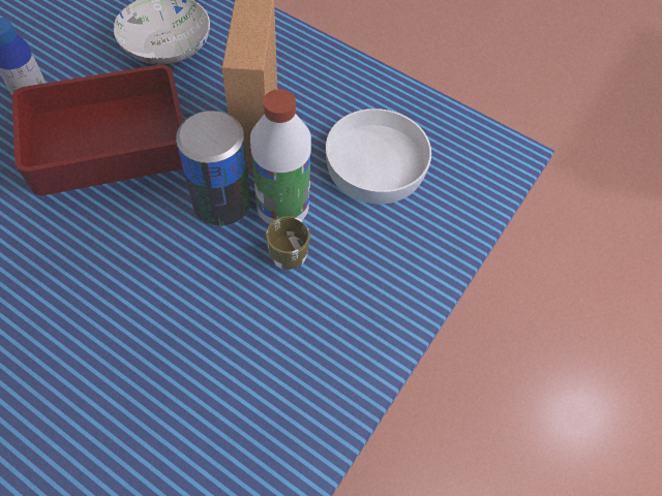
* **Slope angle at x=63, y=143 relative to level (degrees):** 0°
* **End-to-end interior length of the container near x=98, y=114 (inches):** 6.8 in
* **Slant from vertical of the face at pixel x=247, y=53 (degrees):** 90°
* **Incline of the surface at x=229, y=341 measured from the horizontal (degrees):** 0°
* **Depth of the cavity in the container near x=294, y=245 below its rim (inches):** 1.3 in
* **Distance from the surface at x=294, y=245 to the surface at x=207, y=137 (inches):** 6.0 in
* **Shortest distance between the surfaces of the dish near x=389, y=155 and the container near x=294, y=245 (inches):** 3.1 in
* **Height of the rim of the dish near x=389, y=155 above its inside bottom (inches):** 1.0 in
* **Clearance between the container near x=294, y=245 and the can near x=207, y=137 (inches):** 1.8 in
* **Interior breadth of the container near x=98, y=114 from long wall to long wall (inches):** 4.5 in
